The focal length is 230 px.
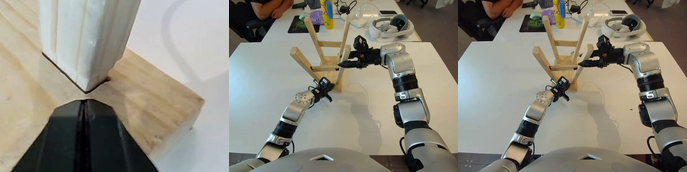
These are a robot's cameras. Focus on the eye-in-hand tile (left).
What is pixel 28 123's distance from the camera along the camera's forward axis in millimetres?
99

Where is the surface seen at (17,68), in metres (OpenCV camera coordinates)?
(-0.050, -0.009, 0.116)

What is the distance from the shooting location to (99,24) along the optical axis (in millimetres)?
85

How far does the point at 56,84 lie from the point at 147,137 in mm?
49

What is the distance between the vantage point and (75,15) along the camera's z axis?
0.286 ft

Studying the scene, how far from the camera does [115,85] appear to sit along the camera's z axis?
0.110 m

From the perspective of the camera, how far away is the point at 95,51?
0.309ft

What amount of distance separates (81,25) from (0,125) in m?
0.057

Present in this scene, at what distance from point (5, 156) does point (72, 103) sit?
37mm

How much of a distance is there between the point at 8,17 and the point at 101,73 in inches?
3.15

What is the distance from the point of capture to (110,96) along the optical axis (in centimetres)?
10.6

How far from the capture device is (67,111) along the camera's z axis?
79mm

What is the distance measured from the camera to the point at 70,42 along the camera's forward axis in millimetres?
98

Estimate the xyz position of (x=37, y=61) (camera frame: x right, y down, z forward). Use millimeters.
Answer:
(-41, -13, 119)

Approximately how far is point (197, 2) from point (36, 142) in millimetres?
170

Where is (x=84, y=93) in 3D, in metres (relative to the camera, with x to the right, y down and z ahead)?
(-0.014, 0.003, 0.107)

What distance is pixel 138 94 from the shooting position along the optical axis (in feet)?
0.354
